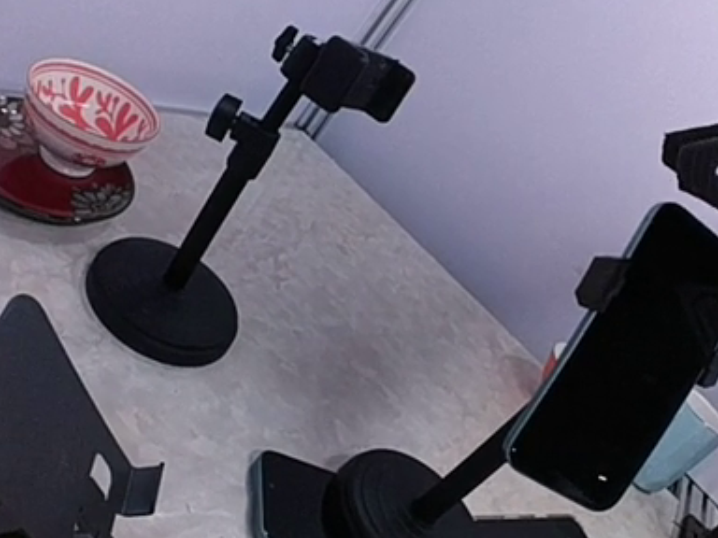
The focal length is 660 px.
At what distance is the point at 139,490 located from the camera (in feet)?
0.80

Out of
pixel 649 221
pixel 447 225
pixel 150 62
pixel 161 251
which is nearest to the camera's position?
pixel 649 221

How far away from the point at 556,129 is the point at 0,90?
656 millimetres

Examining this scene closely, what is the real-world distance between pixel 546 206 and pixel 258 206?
1.278ft

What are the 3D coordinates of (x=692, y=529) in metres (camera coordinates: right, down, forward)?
(0.373, 0.297, 0.641)

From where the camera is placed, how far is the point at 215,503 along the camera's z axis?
342 mm

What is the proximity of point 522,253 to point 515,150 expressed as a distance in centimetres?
13.8

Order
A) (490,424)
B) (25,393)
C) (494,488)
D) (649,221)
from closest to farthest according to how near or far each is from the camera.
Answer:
1. (25,393)
2. (649,221)
3. (494,488)
4. (490,424)

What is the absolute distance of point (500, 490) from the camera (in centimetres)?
51.0

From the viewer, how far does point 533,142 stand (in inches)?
32.97

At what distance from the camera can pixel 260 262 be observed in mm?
576

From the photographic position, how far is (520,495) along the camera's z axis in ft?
1.71

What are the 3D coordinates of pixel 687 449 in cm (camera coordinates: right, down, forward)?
(34.3, 19.1, 61.8)

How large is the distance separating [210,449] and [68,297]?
134 mm

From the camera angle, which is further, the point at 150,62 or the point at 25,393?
the point at 150,62

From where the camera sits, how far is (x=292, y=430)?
427 mm

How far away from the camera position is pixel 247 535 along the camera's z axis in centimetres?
33.7

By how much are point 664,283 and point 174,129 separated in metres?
0.55

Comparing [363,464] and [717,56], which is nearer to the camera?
[363,464]

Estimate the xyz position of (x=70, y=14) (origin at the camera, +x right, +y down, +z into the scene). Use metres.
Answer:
(-0.277, -0.240, 0.556)

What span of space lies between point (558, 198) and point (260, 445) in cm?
57.2

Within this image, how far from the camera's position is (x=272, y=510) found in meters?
0.35

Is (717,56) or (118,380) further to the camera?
(717,56)
